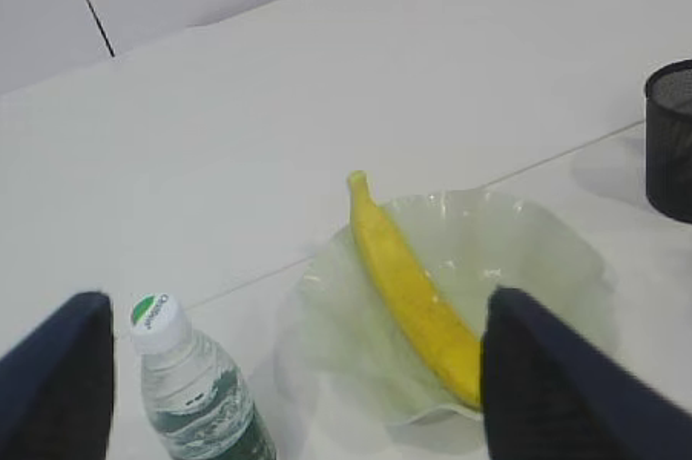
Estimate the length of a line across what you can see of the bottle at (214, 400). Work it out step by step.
True size ≈ 5.7 cm
Edge pixels: (156, 430), (246, 385)
Apparent size = √((246 − 156)² + (430 − 385)²) = 101 px
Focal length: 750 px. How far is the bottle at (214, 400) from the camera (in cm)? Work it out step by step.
Depth = focal length × true size / apparent size = 750 × 5.7 / 101 = 42.3 cm
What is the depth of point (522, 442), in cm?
10.0
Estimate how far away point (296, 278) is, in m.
0.656
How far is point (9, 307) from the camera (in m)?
0.723
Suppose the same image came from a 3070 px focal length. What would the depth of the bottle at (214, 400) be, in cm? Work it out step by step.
Depth = focal length × true size / apparent size = 3070 × 5.7 / 101 = 173.3 cm
